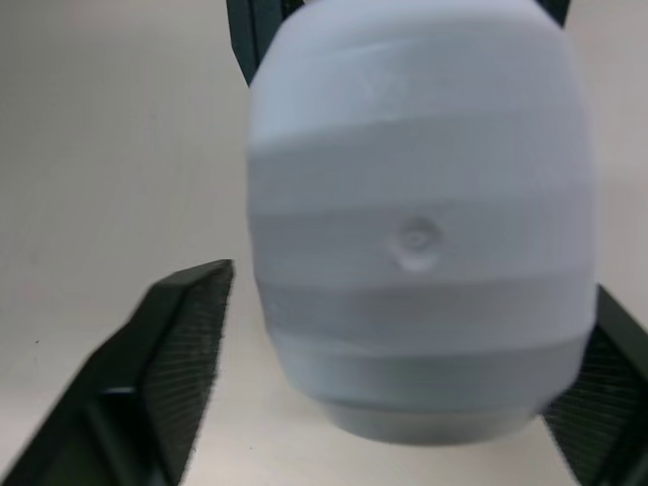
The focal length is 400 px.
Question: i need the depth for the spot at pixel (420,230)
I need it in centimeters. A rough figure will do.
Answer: roughly 6 cm

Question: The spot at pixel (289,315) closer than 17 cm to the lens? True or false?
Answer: true

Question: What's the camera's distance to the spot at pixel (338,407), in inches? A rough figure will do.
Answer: roughly 3 in

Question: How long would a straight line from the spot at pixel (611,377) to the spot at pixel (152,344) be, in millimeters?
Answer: roughly 74 mm

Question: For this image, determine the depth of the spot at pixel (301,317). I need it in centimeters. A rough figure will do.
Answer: roughly 7 cm

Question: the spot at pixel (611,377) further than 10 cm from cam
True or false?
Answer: false

